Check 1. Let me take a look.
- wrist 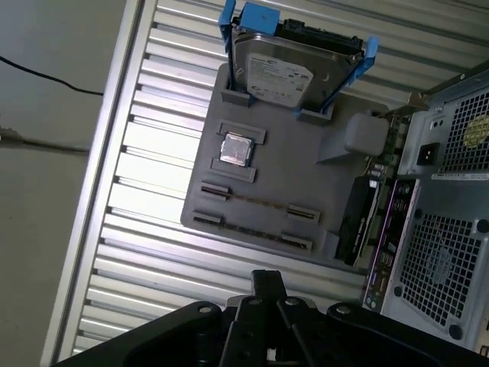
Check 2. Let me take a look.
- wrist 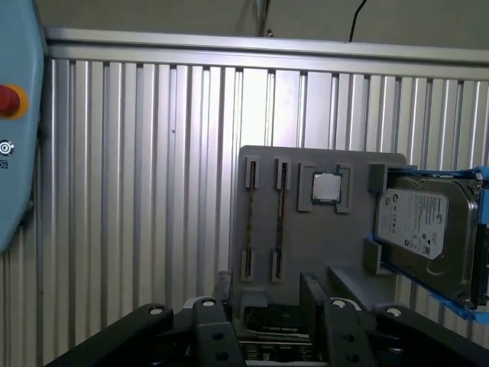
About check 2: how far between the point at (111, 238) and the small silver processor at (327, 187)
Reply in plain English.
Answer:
Roughly 0.27 m.
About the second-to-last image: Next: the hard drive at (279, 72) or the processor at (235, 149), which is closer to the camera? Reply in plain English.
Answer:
The hard drive is closest.
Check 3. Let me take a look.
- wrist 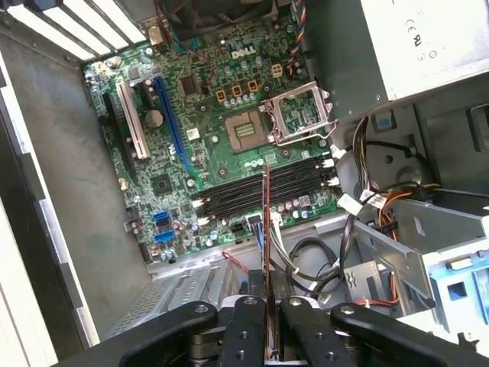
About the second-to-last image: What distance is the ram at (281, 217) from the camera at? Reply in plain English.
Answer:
That's 0.36 m.
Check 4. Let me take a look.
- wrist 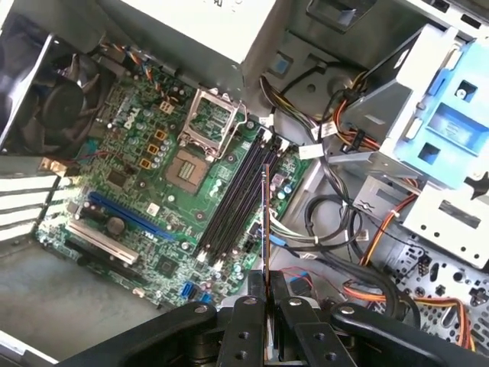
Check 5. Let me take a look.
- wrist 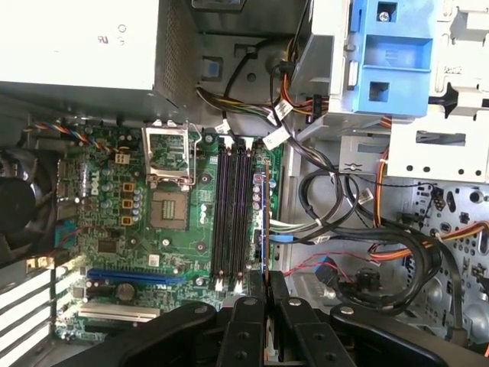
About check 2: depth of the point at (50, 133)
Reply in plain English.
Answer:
0.36 m.
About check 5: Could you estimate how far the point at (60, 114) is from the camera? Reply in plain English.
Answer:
Roughly 0.31 m.
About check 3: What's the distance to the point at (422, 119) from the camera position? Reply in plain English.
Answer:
0.34 m from the camera.
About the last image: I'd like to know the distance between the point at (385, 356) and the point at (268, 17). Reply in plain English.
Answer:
Around 0.28 m, point to point.
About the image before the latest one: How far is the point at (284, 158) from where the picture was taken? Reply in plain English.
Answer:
Estimated at 0.34 m.
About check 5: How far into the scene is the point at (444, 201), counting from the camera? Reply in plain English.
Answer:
The depth is 0.28 m.
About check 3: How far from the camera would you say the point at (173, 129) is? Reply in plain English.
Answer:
It's 0.34 m away.
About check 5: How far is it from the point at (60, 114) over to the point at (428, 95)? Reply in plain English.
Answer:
Just about 0.33 m.
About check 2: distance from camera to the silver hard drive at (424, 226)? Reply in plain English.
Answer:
It's about 0.28 m away.
